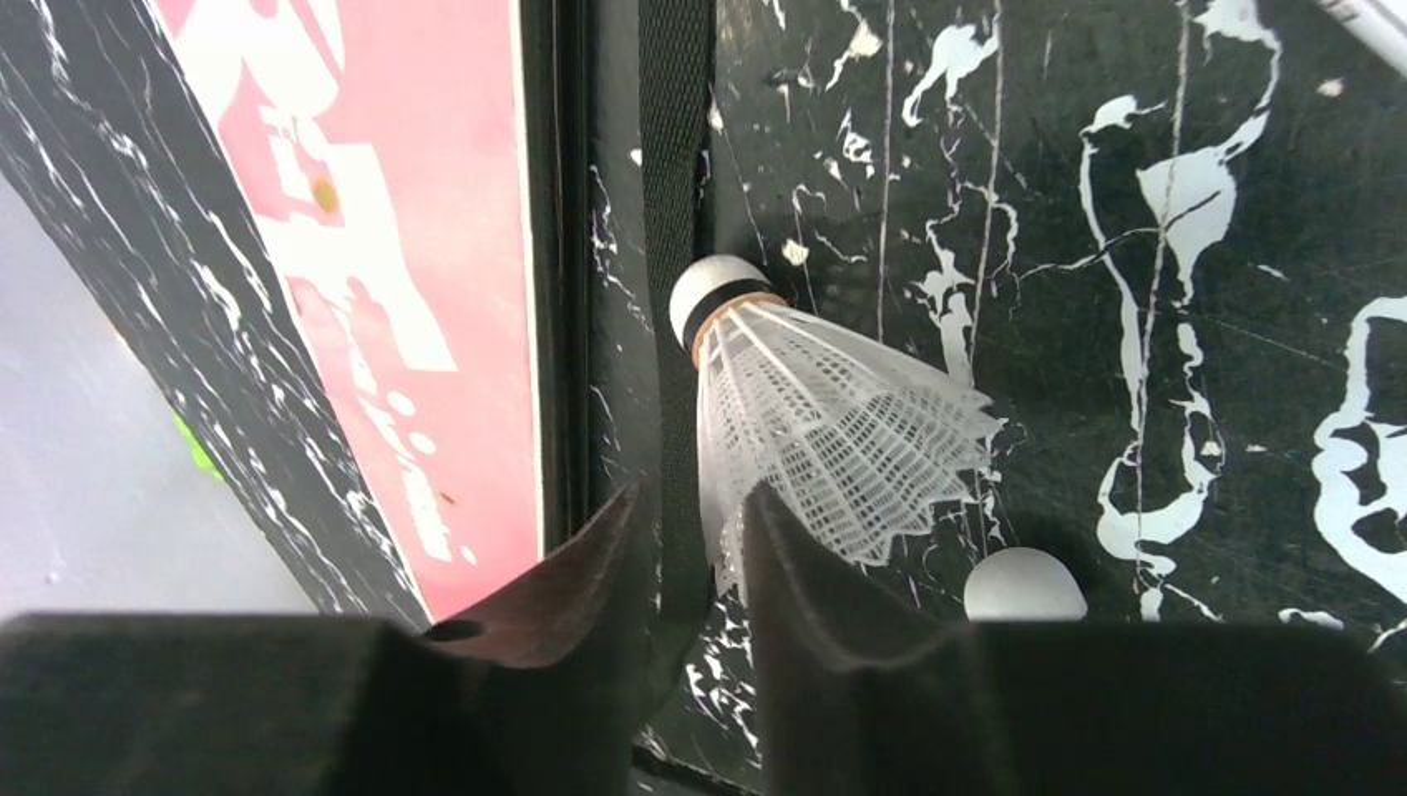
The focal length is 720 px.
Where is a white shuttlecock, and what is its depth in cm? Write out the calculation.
Pixel: (1022, 589)
Opposite edges: (966, 584), (1075, 584)
Apparent span = 1075 - 966 = 109 px
Actual span ~ 2.4 cm
Distance from the camera = focal length * actual span / apparent span = 720 * 2.4 / 109 = 15.9 cm
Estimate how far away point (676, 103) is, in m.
0.169
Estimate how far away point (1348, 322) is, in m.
0.119
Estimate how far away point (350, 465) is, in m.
0.415
